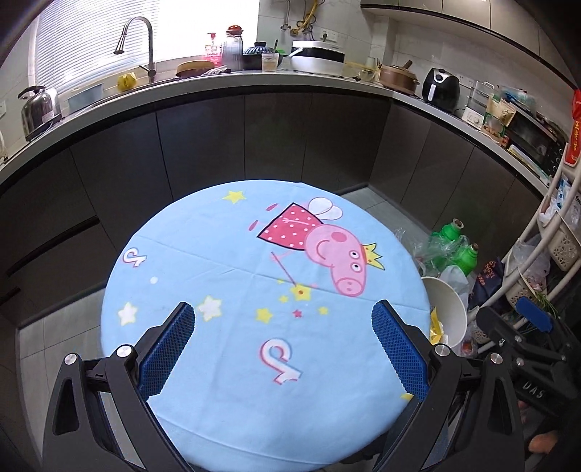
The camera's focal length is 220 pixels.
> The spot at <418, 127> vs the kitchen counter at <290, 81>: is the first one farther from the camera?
Yes
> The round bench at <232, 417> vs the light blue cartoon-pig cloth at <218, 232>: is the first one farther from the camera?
No
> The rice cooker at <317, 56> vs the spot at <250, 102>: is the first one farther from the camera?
Yes
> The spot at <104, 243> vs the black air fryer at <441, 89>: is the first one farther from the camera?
No
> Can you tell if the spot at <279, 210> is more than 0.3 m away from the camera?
Yes
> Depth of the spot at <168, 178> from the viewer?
Maybe 0.763 m.
